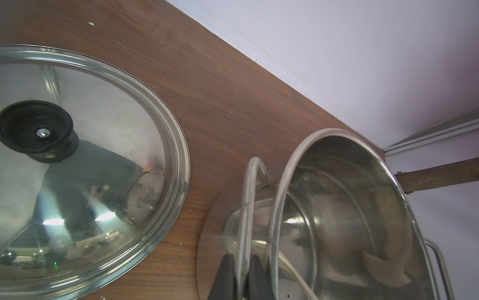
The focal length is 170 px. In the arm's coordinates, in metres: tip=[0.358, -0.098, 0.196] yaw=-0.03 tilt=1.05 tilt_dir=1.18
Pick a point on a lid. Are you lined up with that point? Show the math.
Lid: pixel (95, 155)
Where the gripper would land, going straight down: (239, 251)
Offset right in the image ≈ -0.102 m
Offset up in the image ≈ 0.080 m
Image right, in the arm's axes = (cos(yaw), sin(yaw)) = (cos(-0.03), sin(-0.03)) = (1.000, -0.030)
Image up, in the arm's axes = (-sin(yaw), cos(yaw)) = (0.030, 1.000)
Move = offset right × image right + offset up × image up = -0.102 × (1.000, -0.030) + 0.080 × (0.030, 1.000) = (-0.100, 0.083) m
Target = tip + move = (0.358, -0.098) + (-0.100, 0.083) = (0.258, -0.015) m
Length of the move = √((-0.100)² + 0.083²) = 0.130 m
Lined up (within 0.02 m)? 0.130 ≥ 0.02, so no
